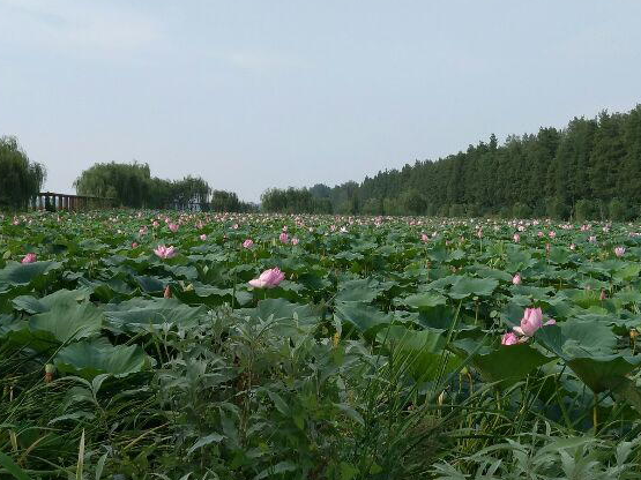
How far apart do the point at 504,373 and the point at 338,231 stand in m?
8.40

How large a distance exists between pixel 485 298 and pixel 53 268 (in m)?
2.74

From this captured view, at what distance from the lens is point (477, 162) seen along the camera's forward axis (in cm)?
7040

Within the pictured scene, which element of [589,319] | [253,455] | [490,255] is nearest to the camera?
[253,455]

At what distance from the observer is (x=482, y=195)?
67.5 m

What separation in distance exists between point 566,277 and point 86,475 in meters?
4.75

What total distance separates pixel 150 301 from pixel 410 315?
1243 millimetres

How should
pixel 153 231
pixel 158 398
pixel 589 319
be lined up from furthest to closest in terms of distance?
1. pixel 153 231
2. pixel 589 319
3. pixel 158 398

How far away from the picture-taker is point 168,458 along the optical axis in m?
1.43

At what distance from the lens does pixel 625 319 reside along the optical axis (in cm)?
313

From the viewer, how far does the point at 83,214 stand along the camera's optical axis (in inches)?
961

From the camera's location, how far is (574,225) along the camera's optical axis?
16678 millimetres

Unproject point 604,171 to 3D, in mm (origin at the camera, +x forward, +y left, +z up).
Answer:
(50745, -22903, 5457)

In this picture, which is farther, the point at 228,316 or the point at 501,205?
the point at 501,205

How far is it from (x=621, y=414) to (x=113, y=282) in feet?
9.19

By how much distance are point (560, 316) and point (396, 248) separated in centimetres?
427

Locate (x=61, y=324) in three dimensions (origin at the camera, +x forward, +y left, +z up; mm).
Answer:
(2425, 1015, -336)

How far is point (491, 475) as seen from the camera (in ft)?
4.60

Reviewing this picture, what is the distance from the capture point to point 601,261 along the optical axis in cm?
714

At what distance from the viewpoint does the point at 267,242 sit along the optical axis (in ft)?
26.7

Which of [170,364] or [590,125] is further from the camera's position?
[590,125]

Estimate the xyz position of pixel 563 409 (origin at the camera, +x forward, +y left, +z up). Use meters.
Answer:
(2.13, -0.84, -0.59)
